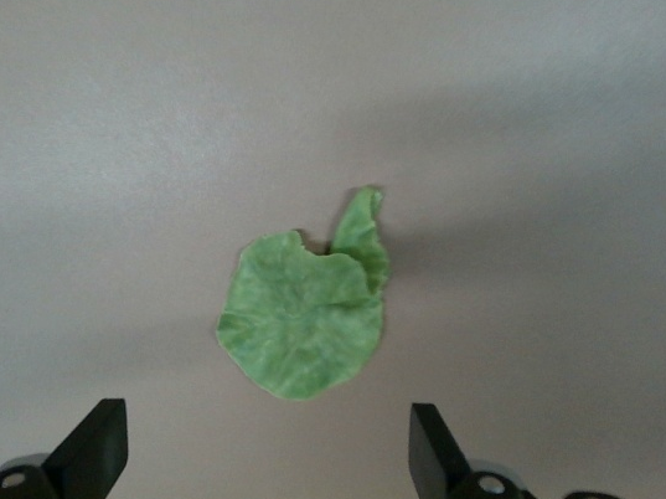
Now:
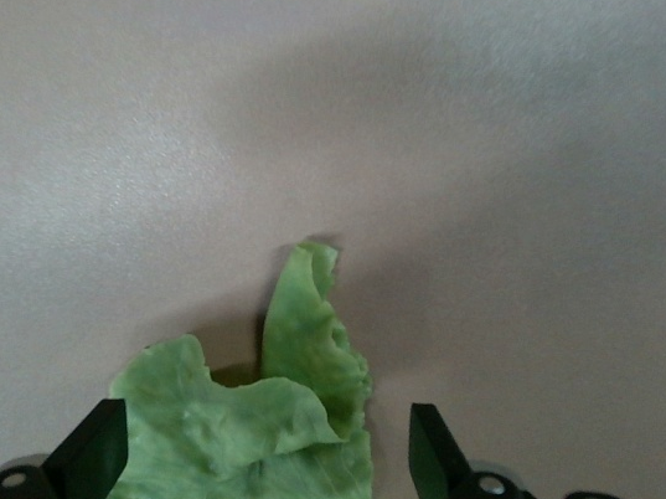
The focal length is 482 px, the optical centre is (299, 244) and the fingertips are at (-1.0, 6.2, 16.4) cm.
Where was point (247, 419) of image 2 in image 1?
[321, 277]
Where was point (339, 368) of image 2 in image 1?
[375, 256]
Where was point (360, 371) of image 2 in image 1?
[385, 262]
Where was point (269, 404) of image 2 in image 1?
[335, 269]
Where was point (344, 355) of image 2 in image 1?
[379, 249]
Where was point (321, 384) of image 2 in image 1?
[364, 264]
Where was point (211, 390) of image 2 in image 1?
[301, 259]
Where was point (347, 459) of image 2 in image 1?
[369, 315]
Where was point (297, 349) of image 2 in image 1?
[353, 242]
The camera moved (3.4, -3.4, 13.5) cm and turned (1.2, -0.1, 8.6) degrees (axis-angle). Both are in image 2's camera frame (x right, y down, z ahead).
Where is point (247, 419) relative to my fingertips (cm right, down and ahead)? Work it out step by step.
Same point in image 1: (321, 277)
Lens distortion: small
Without the rotation = (321, 277) rotated by (-1.2, 0.1, -8.6) degrees = (327, 283)
Shift in y = 283 - 419 = -136 px
Pixels from centre = 283 - 244 = 39 px
Depth = (focal length * move down - pixels from centre * move ahead) / shift = (482 * (-3.4) - 39 * 13.5) / (-136) = (-1638.8 - 526.5) / (-136) = -2165.3 / (-136) = 15.9 cm
Right of the camera = (x - centre x) * depth / focal length = (247 - 299) * 15.9 / 482 = -1.7 cm
Down from the camera = (y - centre y) * depth / focal length = (419 - 244) * 15.9 / 482 = 5.8 cm
Offset = (right, down, depth) - fingertips = (-1.7, 5.8, 15.9) - (-1.0, 6.2, 16.4) = (-0.7, -0.4, -0.5) cm
Would the fingertips close on that exact spot? yes
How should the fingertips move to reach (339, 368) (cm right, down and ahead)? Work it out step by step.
Same point in image 1: (375, 256)
Lens distortion: small
Without the rotation = (375, 256) rotated by (-1.2, 0.1, -8.6) degrees = (378, 254)
Shift in y = 254 - 368 = -114 px
Pixels from centre = 254 - 244 = 10 px
Depth = (focal length * move down - pixels from centre * move ahead) / shift = (482 * (-3.4) - 10 * 13.5) / (-114) = (-1638.8 - 135) / (-114) = -1773.8 / (-114) = 15.6 cm
Right of the camera = (x - centre x) * depth / focal length = (339 - 299) * 15.6 / 482 = 1.3 cm
Down from the camera = (y - centre y) * depth / focal length = (368 - 244) * 15.6 / 482 = 4.0 cm
Offset = (right, down, depth) - fingertips = (1.3, 4.0, 15.6) - (-1.0, 6.2, 16.4) = (2.3, -2.2, -0.8) cm
Would the fingertips close on that exact spot? no
